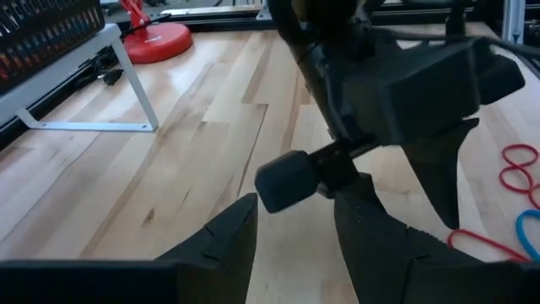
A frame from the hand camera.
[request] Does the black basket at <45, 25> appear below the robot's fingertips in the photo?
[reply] no
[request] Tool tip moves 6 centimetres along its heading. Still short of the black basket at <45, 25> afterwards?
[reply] yes
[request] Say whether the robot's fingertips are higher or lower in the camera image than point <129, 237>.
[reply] higher
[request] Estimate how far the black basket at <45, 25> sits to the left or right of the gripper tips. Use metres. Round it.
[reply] left: 0.19 metres
